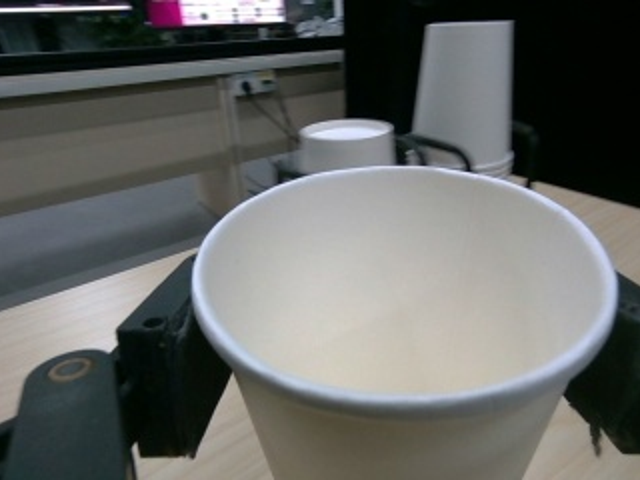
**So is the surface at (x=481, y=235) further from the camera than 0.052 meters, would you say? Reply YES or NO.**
YES

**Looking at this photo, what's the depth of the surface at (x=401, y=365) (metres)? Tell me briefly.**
Depth: 0.11 meters.

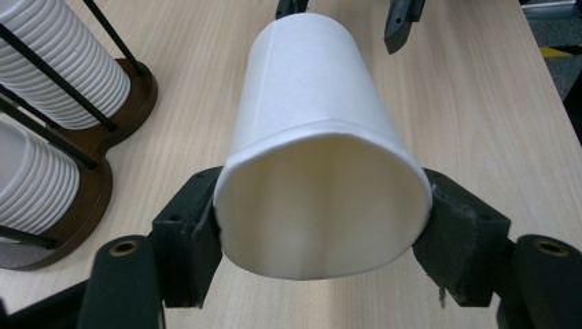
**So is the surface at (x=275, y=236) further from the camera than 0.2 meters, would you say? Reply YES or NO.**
NO

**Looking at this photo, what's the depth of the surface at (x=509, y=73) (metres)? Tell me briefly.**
Depth: 0.24 meters.

